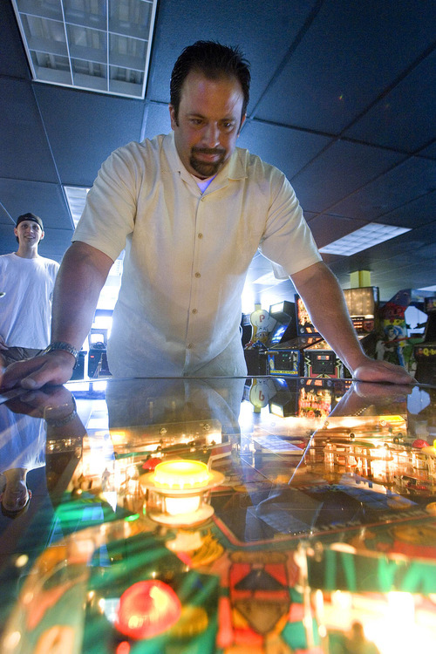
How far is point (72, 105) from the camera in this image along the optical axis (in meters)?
2.67

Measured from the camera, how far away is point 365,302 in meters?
5.41

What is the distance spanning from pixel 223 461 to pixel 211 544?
16cm

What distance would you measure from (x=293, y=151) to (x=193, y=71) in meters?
2.25

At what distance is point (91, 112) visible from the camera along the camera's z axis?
107 inches

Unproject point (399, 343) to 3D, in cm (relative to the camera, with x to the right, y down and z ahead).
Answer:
(238, 21, 512)

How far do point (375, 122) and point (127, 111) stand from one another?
1759mm

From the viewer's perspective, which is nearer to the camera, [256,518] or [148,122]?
[256,518]

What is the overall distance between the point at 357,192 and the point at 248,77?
10.1 feet

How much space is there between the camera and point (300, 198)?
4070 mm

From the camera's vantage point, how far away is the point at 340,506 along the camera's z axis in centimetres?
28

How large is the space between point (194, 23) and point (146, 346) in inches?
70.5

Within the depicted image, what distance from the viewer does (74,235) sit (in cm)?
116

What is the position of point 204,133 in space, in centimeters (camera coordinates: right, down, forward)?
(-4, -58, 118)

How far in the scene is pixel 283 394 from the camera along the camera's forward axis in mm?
978

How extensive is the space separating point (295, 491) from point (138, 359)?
1063mm

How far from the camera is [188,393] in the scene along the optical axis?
0.84 meters

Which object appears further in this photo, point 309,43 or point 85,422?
point 309,43

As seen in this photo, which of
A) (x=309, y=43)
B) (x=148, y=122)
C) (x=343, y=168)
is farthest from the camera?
(x=343, y=168)

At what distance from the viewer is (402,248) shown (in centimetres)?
582

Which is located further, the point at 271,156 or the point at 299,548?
the point at 271,156

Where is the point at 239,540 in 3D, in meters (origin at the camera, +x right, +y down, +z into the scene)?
(0.01, 0.12, 0.22)

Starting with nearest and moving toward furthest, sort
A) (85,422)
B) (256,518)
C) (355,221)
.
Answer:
(256,518) < (85,422) < (355,221)
